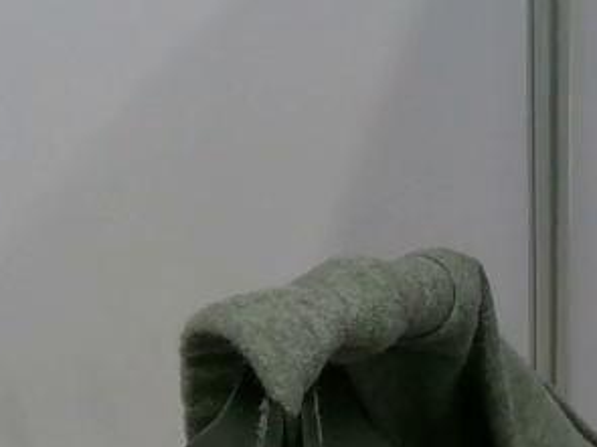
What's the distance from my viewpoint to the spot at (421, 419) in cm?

16.1 cm

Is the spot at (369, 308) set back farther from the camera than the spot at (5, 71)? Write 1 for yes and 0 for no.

0

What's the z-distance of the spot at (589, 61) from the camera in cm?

69.9 cm

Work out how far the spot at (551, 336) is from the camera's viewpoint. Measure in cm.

83.0 cm

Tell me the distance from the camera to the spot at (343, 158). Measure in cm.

75.4 cm

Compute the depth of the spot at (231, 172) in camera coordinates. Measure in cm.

74.0 cm

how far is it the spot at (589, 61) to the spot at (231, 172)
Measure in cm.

33.3 cm

